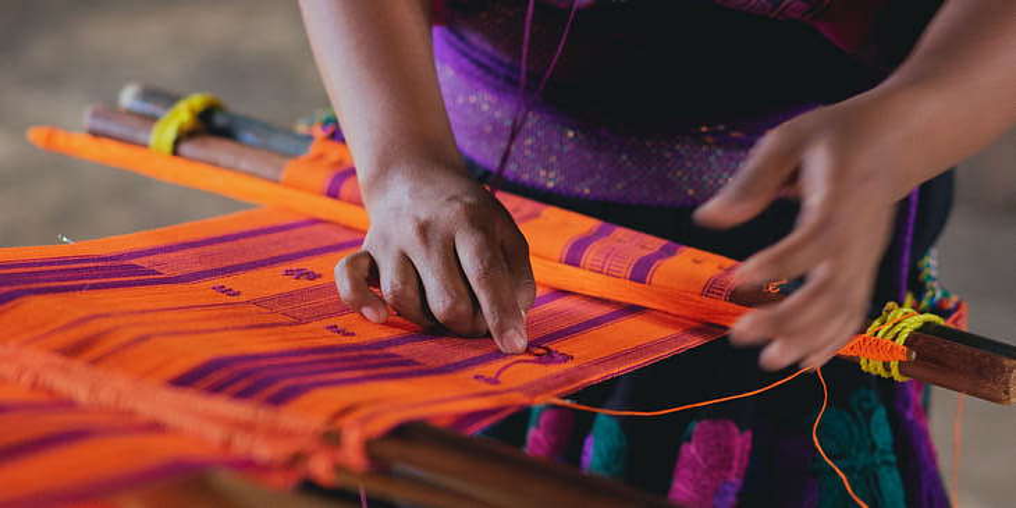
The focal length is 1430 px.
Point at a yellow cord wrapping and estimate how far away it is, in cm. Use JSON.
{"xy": [895, 333], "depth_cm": 84.6}
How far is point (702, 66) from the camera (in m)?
0.966
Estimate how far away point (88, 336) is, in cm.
76.3
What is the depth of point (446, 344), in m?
0.834
